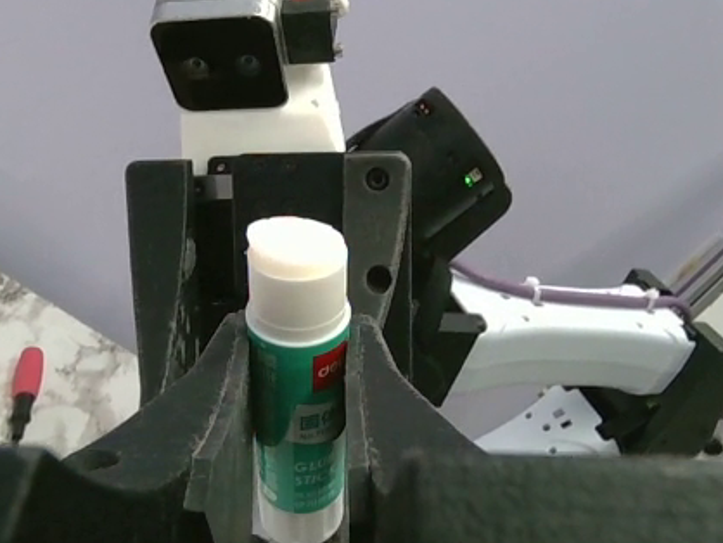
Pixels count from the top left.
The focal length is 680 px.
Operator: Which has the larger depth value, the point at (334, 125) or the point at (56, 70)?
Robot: the point at (56, 70)
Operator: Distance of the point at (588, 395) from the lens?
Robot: approx. 20.0 inches
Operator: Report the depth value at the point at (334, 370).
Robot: approx. 5.0 inches
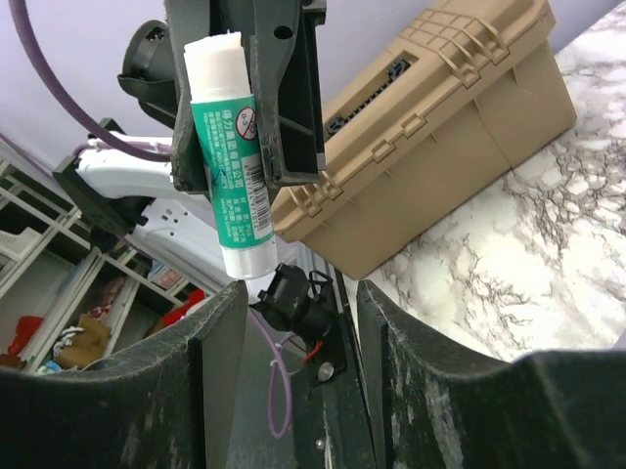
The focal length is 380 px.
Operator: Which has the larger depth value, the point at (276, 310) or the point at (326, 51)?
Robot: the point at (326, 51)
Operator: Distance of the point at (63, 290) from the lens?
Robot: approx. 98.1 inches
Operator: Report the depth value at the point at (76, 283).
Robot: approx. 95.1 inches
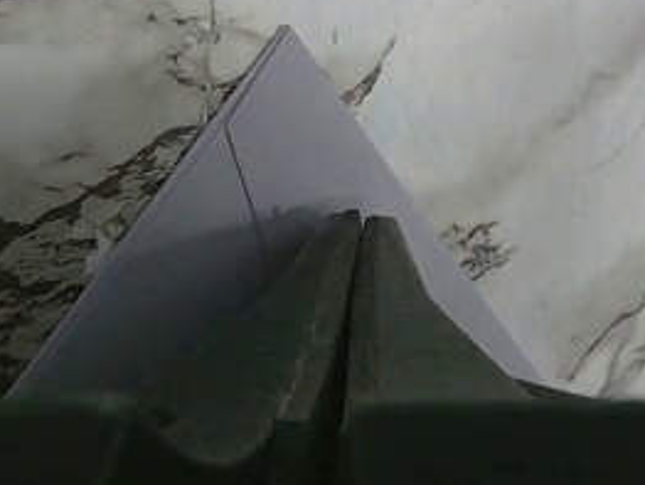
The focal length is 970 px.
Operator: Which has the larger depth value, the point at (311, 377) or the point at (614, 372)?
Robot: the point at (614, 372)
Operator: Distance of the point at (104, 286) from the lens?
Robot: approx. 5.0 inches
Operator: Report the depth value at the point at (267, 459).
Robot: approx. 2.7 inches
